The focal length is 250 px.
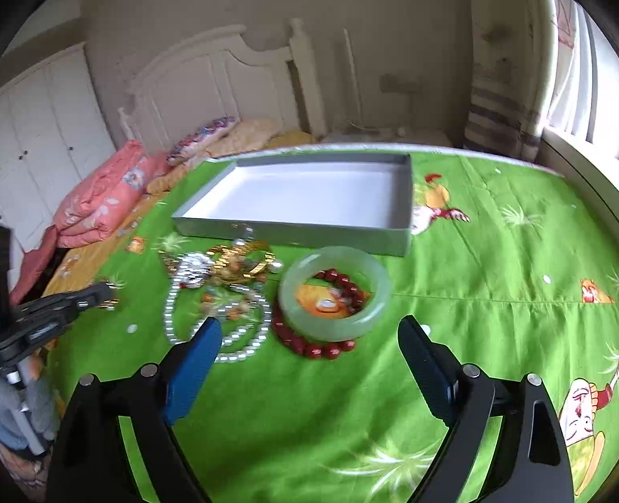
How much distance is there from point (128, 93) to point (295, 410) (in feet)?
6.608

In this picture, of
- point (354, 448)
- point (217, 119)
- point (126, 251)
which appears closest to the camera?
point (354, 448)

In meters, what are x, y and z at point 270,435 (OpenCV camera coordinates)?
(-0.025, 0.116, 0.123)

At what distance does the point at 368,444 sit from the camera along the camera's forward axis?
0.109 m

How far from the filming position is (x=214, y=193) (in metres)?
0.359

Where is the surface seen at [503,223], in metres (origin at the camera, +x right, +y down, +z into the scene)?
(0.218, -0.032, 0.212)

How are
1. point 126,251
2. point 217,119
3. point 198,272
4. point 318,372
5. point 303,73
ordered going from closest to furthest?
1. point 318,372
2. point 198,272
3. point 126,251
4. point 303,73
5. point 217,119

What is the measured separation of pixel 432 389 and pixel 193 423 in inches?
6.35

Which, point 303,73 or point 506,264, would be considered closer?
point 506,264

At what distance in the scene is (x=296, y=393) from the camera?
143mm

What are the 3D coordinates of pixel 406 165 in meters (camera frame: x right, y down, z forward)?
(0.132, -0.117, 0.303)

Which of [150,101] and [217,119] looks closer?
[217,119]

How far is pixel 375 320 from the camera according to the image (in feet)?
0.491

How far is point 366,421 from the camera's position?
12.0 cm

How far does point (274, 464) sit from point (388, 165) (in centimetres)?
35.5

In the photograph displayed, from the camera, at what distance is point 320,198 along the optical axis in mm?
306

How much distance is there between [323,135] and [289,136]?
6.16 inches

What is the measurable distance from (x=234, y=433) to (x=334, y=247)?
0.160 meters

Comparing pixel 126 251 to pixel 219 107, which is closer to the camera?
pixel 126 251

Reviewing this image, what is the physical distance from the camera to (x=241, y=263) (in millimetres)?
234

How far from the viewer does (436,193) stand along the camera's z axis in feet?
0.904

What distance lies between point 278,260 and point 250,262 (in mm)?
30

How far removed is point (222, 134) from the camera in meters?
0.933
